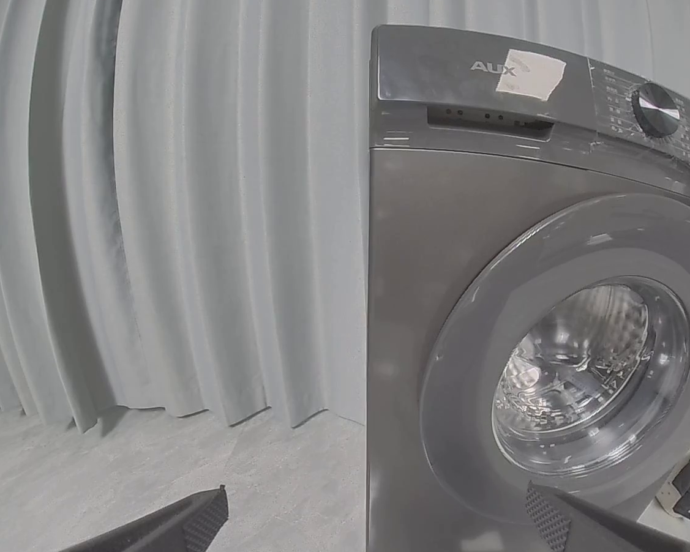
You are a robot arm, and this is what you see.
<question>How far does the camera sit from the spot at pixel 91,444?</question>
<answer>78.5 cm.</answer>
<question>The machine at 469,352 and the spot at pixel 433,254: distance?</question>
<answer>10.4 cm.</answer>
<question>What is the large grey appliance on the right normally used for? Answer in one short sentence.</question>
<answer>It is used for washing clothes.</answer>
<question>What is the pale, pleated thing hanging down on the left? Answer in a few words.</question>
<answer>A long curtain</answer>
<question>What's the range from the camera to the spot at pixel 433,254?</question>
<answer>30.4 cm.</answer>
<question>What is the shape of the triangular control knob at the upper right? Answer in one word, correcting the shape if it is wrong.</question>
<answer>Round</answer>
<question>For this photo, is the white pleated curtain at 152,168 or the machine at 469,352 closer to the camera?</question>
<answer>The machine.</answer>
